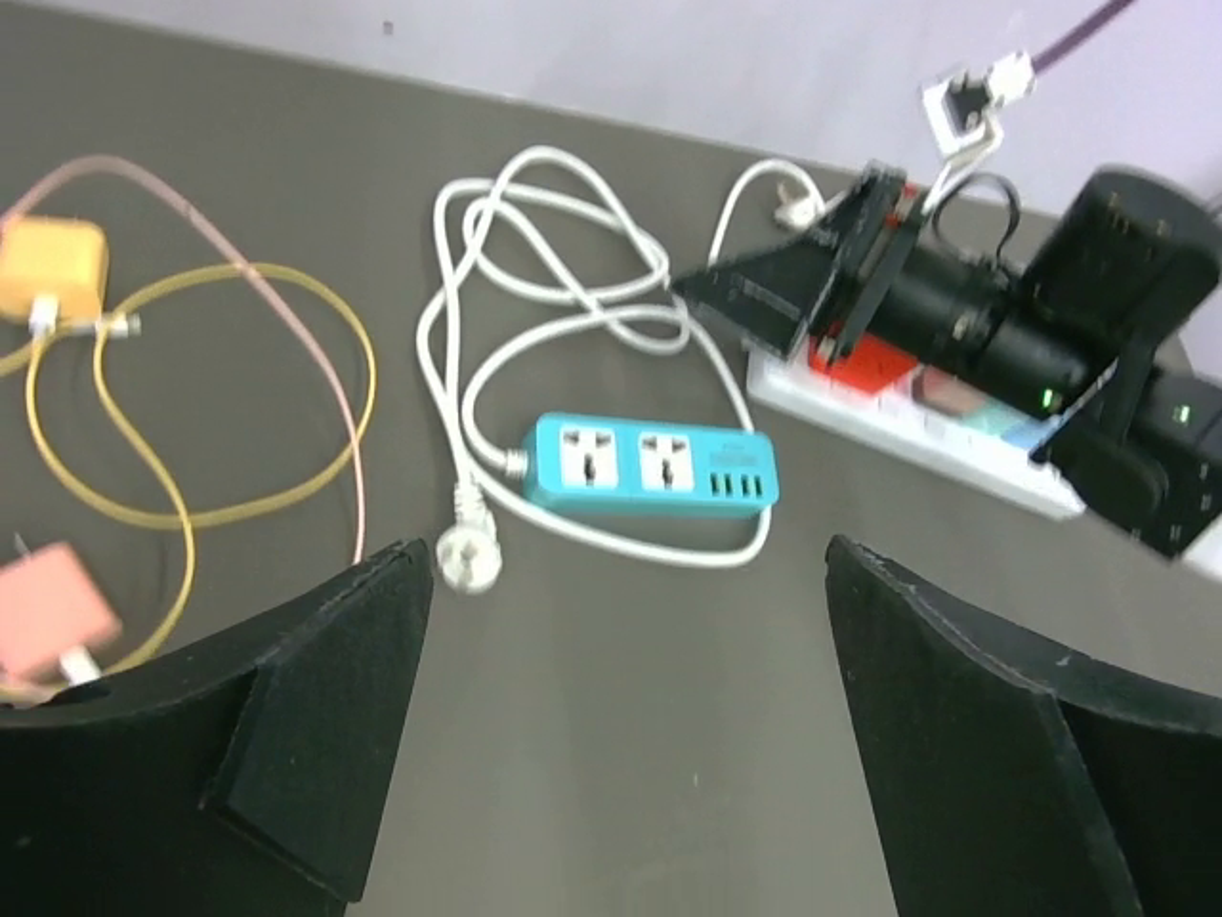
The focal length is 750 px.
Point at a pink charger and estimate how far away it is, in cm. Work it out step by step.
Position in the image: (60, 602)
Endpoints: (11, 564), (62, 654)
Apparent size = sqrt((62 - 11)^2 + (654 - 564)^2) = 103 px
Actual size: about 4.4 cm
Depth = focal length * actual size / apparent size = 750 * 4.4 / 103 = 32.0 cm
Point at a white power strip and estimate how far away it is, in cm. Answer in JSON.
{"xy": [917, 411], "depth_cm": 54.9}
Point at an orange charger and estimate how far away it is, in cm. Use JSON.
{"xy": [48, 268], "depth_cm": 35.6}
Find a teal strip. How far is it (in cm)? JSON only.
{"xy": [653, 470], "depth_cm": 44.4}
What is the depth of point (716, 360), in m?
0.521
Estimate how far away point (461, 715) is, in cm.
38.2
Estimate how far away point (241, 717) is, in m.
0.079
